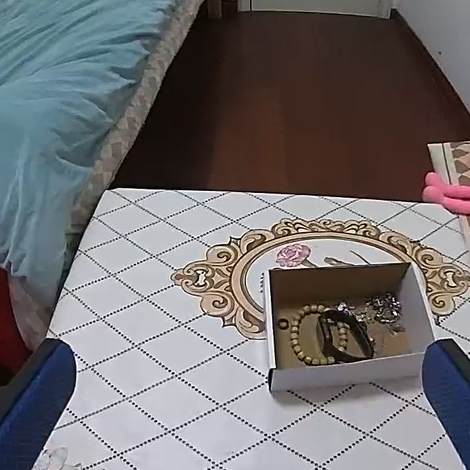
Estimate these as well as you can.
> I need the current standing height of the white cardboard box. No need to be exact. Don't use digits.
sixty-one millimetres
